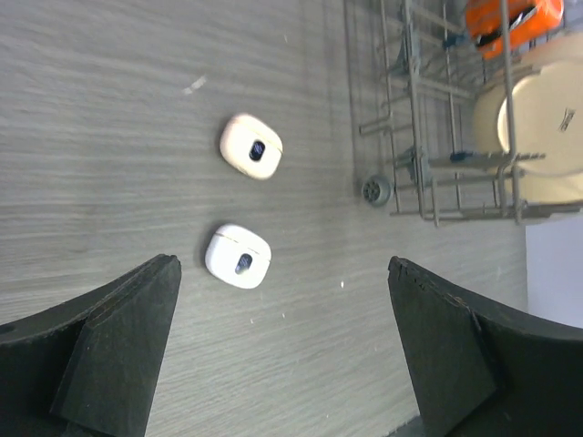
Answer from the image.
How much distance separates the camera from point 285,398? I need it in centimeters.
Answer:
33.2cm
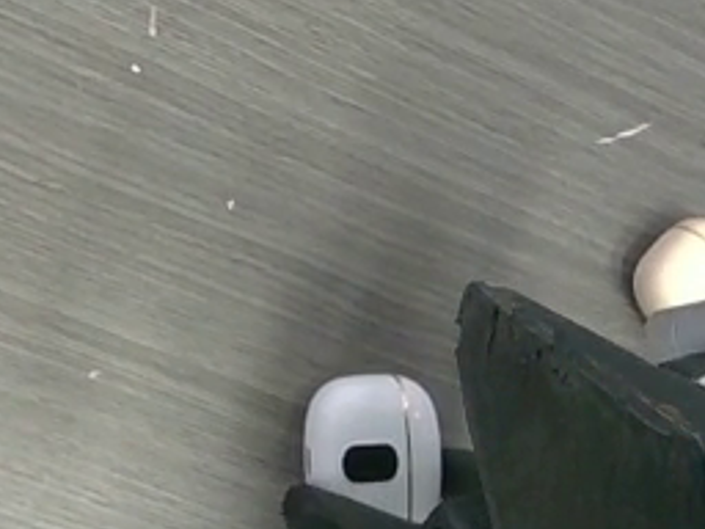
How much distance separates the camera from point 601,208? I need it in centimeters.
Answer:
42.2cm
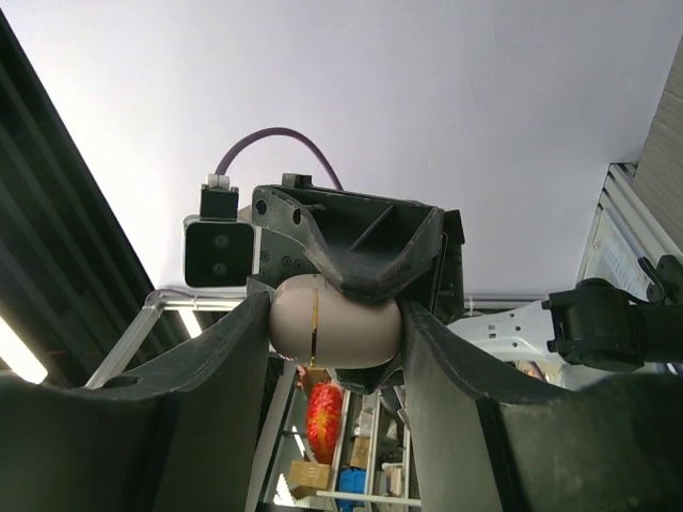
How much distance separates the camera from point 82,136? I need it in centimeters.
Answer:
75.4cm
